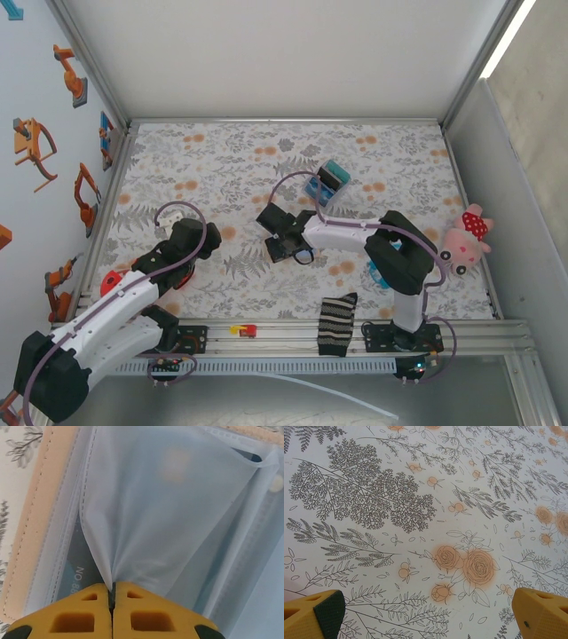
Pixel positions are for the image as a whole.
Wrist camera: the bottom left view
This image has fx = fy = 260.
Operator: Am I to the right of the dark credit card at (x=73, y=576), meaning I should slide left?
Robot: Yes
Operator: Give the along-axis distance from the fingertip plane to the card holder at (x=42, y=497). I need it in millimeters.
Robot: Approx. 23 mm
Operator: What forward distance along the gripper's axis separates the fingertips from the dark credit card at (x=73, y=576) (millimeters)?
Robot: Approx. 11 mm
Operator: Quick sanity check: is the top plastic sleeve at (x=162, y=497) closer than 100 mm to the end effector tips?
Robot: Yes
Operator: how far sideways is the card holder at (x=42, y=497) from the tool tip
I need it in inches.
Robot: 1.1 in to the left
